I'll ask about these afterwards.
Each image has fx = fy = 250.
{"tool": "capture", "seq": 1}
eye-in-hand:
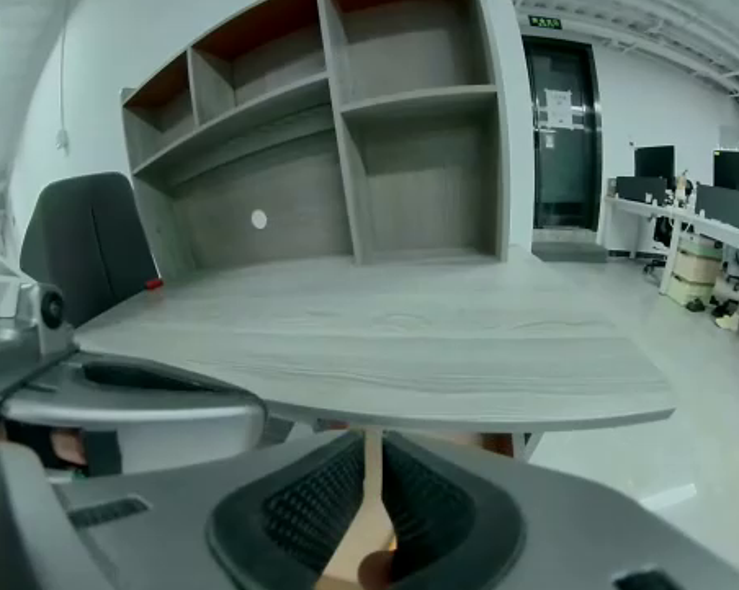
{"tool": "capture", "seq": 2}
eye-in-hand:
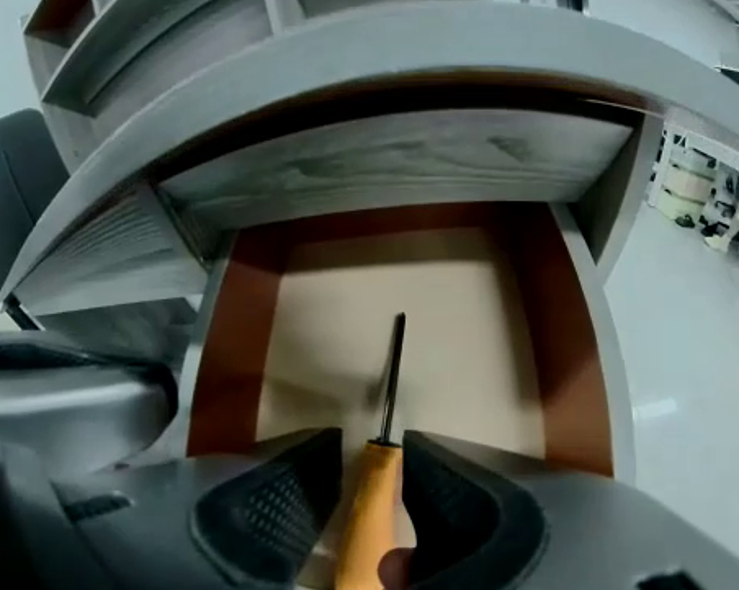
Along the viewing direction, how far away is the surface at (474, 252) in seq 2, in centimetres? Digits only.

16.6

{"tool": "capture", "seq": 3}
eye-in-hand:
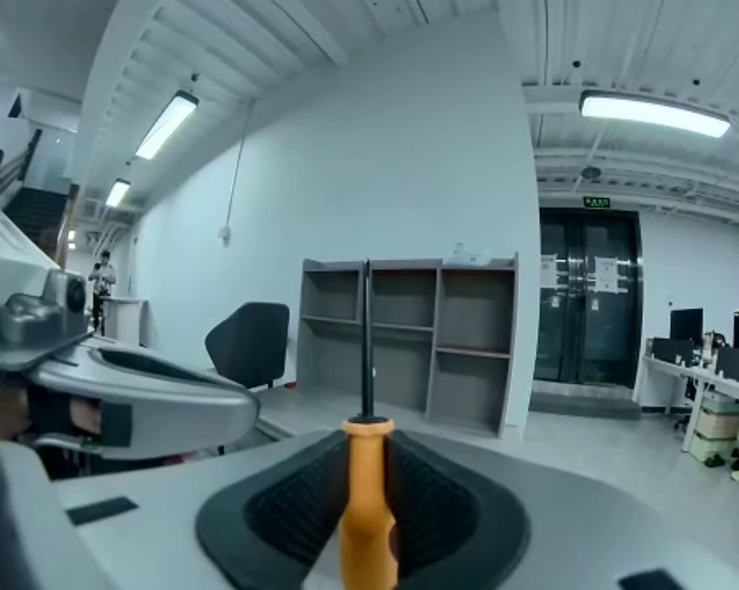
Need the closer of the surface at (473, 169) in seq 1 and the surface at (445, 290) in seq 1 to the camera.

surface at (445, 290) in seq 1

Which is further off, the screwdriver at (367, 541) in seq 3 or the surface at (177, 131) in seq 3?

surface at (177, 131) in seq 3

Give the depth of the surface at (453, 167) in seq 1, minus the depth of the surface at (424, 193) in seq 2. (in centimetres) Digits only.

34.0

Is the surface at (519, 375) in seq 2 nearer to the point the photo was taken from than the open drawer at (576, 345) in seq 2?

No

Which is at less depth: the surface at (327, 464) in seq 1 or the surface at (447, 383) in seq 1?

surface at (327, 464) in seq 1

